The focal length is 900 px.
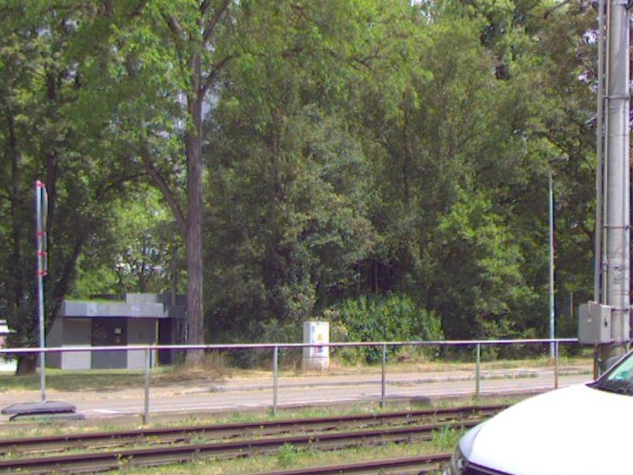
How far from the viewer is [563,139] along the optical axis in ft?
107

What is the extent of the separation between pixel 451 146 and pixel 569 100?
392 cm

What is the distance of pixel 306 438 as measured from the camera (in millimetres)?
9786

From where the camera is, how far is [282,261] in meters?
26.2

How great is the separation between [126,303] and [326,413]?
3460 centimetres

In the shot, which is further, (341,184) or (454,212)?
(341,184)

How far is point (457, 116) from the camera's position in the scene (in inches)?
1187

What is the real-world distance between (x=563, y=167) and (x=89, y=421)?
83.1 feet

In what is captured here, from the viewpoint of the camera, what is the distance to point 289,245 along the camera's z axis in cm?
2627

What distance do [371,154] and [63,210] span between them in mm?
11861

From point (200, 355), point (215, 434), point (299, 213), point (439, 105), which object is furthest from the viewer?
point (439, 105)

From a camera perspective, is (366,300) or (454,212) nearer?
(454,212)

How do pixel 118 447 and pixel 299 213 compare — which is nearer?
pixel 118 447

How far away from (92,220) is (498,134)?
13.8 metres

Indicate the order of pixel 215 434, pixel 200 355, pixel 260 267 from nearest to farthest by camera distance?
pixel 215 434
pixel 200 355
pixel 260 267

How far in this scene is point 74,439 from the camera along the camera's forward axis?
33.2 feet

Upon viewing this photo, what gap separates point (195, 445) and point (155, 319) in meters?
43.2

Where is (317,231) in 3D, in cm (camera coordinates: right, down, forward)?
(1, -15, 2708)

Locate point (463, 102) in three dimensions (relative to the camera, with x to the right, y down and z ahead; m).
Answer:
(4.88, -4.32, 30.53)

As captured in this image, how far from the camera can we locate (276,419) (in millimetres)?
11752

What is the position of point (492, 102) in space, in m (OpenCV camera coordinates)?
(6.00, -4.43, 31.31)

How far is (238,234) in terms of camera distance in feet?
88.3

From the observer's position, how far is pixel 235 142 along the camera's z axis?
26.4 metres
